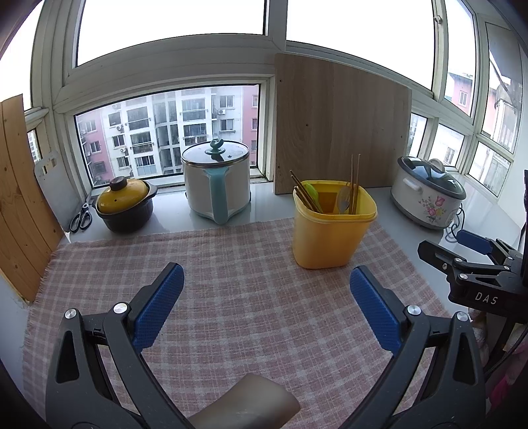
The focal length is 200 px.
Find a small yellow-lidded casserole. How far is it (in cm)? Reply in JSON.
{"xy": [124, 205], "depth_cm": 39.3}
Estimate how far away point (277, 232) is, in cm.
46.8
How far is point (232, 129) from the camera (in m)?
0.618
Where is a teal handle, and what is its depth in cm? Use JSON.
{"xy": [216, 180], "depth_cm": 40.0}
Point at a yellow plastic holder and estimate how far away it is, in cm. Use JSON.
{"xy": [330, 231], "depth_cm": 31.1}
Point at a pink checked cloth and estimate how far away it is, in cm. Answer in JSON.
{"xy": [231, 280], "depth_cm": 35.6}
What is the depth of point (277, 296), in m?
0.333
